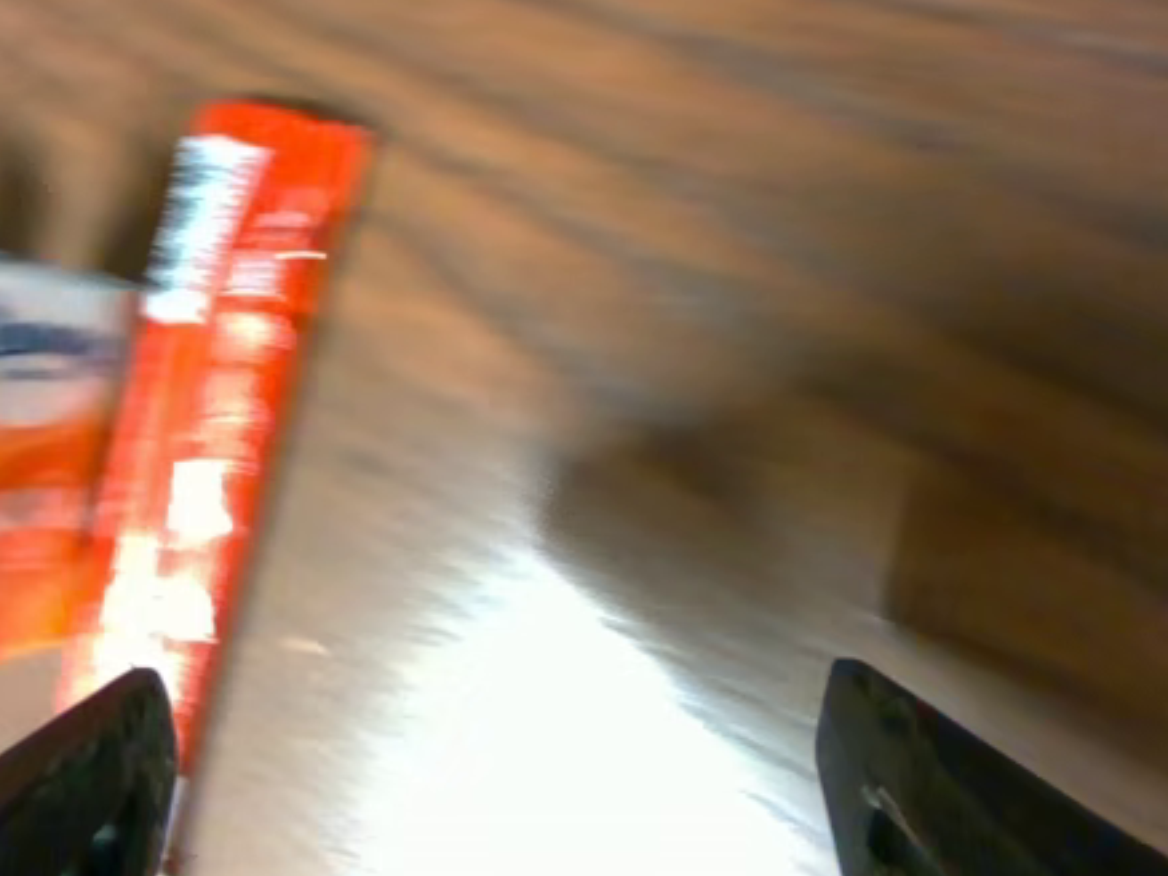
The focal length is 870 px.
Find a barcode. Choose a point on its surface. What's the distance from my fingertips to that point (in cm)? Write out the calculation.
Where the fingertips would meet: at (479, 743), depth ≈ 9.5 cm
Barcode: at (217, 164), depth ≈ 15.2 cm
Forward = object depth − fingertip depth = 15.2 − 9.5 = 5.7 cm
Right of the fingertips ≈ -4.6 cm
Down from the fingertips ≈ -8.1 cm
Distance = √(forward² + right² + down²) = √(5.7² + (-4.6)² + (-8.1)²) = 10.9 cm
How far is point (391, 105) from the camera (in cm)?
14.3
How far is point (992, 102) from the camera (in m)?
0.10
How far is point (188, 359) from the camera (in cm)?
15.2
